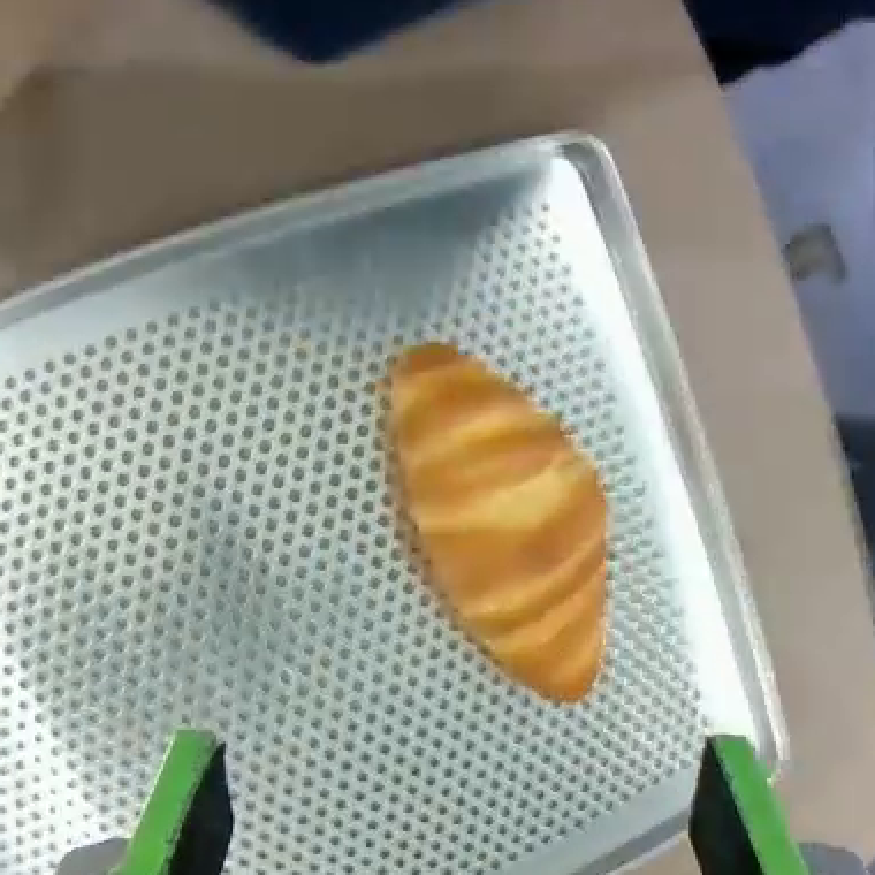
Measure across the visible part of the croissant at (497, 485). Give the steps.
Actual size ≈ 13.1 cm
Opposite edges: (468, 355), (547, 698)
Size in pixels = √((547 − 468)² + (698 − 355)²) = 352 px
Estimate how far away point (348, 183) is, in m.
0.305
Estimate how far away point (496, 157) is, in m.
0.312
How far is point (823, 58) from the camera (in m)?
1.418
